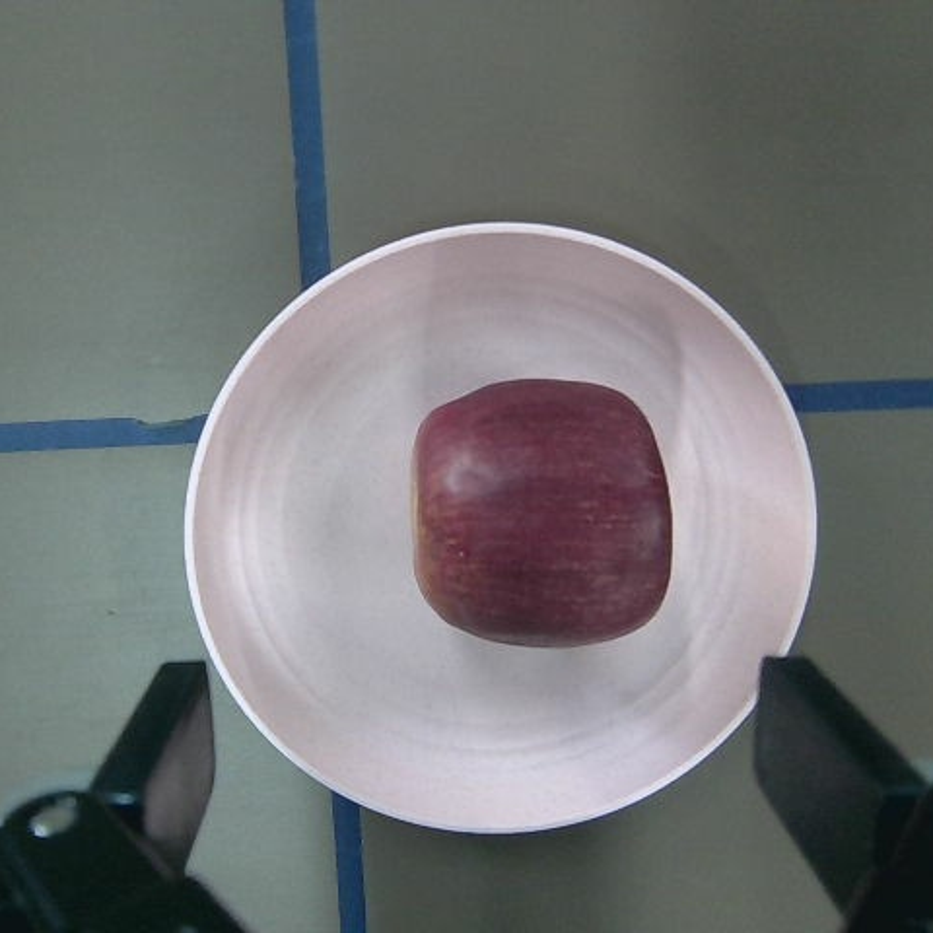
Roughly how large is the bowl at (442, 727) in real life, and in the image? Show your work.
Physical span ≈ 19.7 cm
Edges: (185, 528), (815, 528)
Span in the image = 815 - 185 = 630 px
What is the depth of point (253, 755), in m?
0.33
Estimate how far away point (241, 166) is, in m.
0.29
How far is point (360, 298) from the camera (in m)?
0.28
